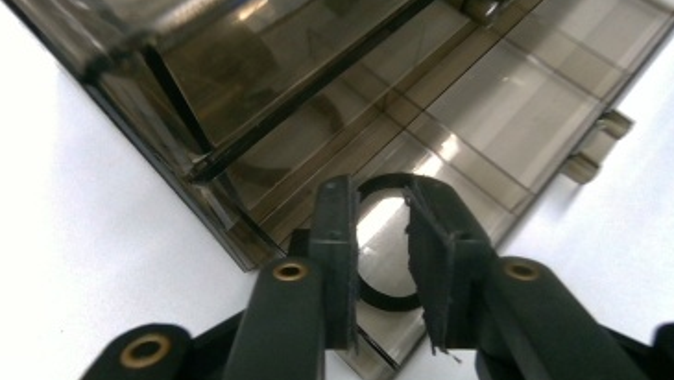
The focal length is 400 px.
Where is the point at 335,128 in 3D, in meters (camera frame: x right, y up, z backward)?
(-0.001, 0.018, -0.118)

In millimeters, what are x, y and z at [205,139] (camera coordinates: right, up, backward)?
(-24, 9, -74)

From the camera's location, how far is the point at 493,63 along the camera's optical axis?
0.595ft

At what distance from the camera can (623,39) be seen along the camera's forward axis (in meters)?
0.189

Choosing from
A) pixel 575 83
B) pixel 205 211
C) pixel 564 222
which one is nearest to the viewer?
pixel 205 211

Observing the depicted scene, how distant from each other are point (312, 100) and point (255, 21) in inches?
1.30

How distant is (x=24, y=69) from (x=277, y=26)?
0.170m

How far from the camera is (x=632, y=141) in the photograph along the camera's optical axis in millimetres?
167

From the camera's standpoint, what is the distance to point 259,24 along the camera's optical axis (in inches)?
2.54

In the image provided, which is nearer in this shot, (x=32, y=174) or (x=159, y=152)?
(x=159, y=152)

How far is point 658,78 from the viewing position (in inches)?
7.11

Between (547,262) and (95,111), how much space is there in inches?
7.47

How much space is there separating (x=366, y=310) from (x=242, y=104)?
0.290 feet

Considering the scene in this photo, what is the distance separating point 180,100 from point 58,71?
0.157 m

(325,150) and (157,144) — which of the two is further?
(325,150)

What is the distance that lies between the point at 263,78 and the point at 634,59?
193mm

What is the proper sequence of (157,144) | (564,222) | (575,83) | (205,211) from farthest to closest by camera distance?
(575,83), (564,222), (205,211), (157,144)

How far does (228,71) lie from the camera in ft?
0.217

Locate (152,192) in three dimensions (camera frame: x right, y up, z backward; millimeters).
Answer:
(-71, -1, -154)

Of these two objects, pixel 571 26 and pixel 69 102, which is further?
pixel 571 26

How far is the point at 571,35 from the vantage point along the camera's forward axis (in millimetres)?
189

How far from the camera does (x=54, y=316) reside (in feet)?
0.442

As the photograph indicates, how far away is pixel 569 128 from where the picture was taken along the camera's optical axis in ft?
0.552
